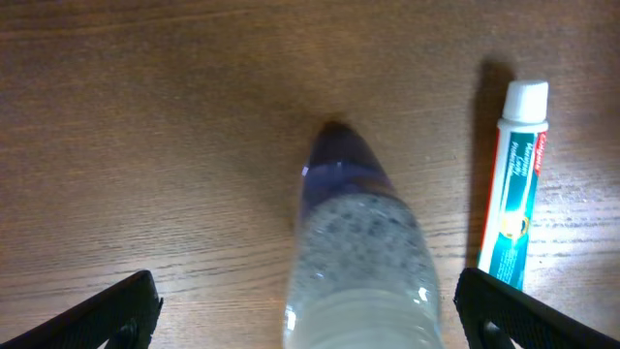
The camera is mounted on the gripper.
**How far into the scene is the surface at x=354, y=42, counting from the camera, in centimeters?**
I'd estimate 16.5 cm.

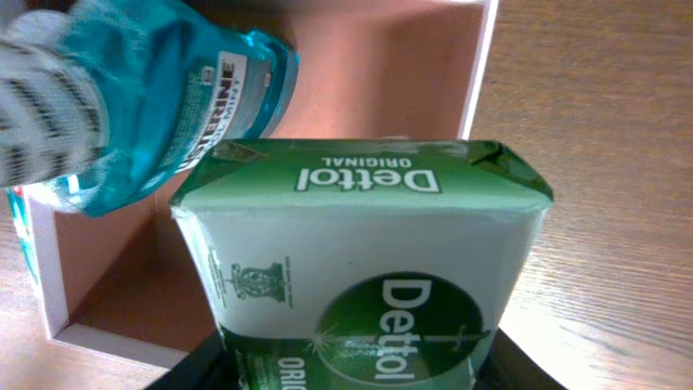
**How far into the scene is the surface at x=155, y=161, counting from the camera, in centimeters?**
I'd estimate 11.4 cm.

